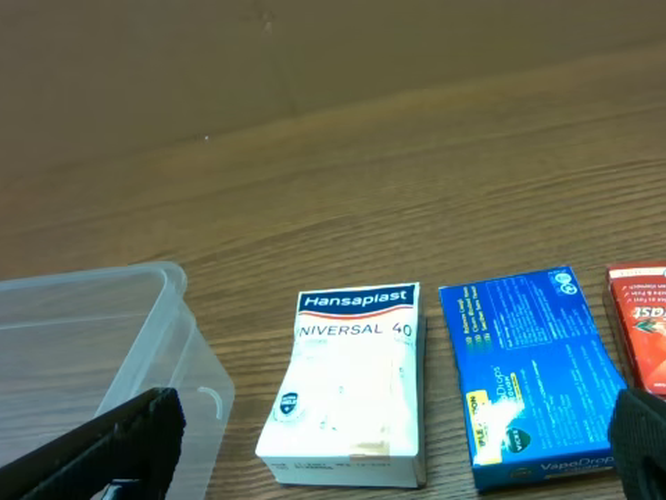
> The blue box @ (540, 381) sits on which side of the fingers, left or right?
right
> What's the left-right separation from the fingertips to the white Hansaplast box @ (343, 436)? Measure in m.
left: 0.022 m
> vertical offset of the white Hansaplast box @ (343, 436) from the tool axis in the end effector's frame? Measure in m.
down: 0.096 m
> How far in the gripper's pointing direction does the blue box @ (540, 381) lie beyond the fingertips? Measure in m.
about 0.100 m
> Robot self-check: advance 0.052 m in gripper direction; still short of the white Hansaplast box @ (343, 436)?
yes
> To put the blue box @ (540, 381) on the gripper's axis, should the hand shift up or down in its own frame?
down
